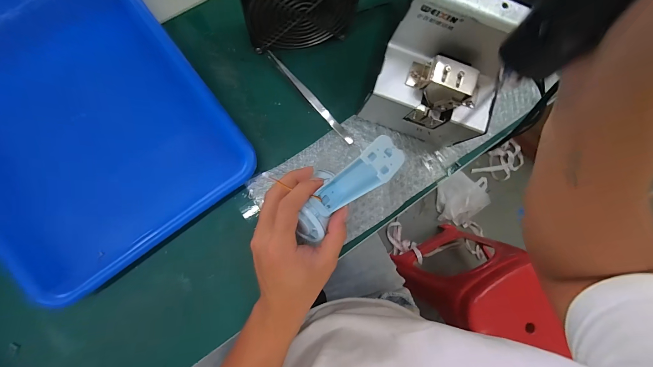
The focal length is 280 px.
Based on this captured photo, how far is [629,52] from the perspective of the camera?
0.390 feet

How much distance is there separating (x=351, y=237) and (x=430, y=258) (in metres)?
0.962

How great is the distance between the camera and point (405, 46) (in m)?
0.271

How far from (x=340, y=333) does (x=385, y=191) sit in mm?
180

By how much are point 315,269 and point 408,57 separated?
223 millimetres

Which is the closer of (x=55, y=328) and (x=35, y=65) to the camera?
(x=55, y=328)

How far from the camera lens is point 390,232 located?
1.069 m

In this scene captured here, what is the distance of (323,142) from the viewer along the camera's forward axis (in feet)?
1.100

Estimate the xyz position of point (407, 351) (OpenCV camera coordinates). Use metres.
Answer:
(0.083, 0.171, 0.284)

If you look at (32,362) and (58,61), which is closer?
(32,362)

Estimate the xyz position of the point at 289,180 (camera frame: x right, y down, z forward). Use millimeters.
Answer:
(-35, -2, 268)

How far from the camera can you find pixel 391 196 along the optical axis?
0.333m

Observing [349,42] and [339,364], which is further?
[349,42]

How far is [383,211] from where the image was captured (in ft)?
1.083

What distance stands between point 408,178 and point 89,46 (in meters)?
0.444

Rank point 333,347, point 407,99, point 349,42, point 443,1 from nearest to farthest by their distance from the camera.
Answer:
point 443,1
point 407,99
point 333,347
point 349,42

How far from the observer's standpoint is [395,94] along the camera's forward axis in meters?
0.272

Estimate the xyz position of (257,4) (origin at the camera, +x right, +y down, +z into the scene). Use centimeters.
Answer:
(-6.4, -16.7, 25.8)

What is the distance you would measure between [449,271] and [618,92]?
1135mm

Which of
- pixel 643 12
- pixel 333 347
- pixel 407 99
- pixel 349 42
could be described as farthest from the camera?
pixel 349 42

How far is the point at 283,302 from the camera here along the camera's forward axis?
0.841 feet

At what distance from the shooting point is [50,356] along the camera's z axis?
0.945 ft

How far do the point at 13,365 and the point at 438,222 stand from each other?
1097 mm
